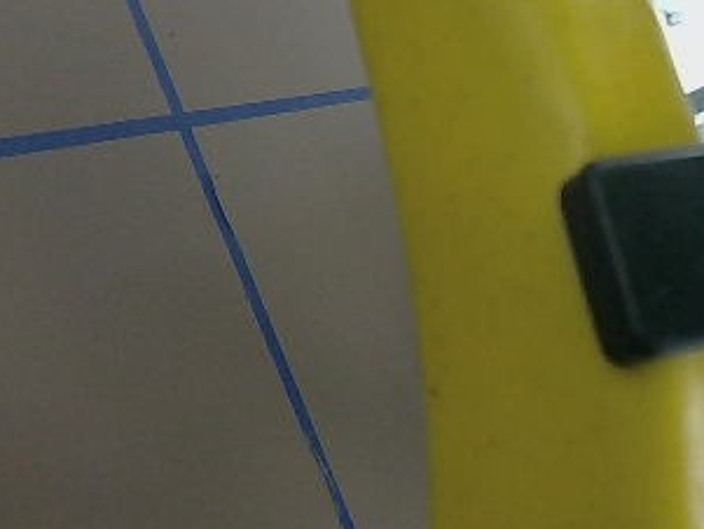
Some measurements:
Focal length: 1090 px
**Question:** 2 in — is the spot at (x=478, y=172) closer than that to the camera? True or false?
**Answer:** false

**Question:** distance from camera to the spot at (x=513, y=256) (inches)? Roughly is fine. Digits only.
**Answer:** 5

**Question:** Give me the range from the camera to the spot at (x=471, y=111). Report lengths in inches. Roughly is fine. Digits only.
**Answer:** 5

